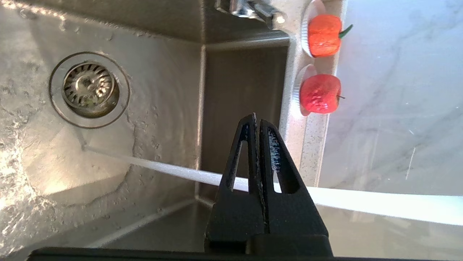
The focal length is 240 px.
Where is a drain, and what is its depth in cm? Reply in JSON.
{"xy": [89, 84], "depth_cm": 38.4}
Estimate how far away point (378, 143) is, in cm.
47.7
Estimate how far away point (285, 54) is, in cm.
44.7
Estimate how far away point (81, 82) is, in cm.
37.4
